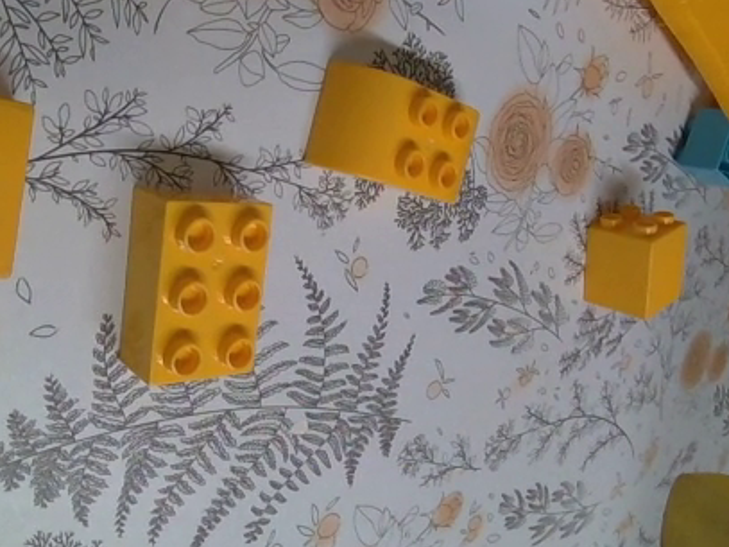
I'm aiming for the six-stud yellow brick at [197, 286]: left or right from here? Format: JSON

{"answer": "left"}

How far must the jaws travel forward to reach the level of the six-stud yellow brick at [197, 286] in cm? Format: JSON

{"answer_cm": 8.3}

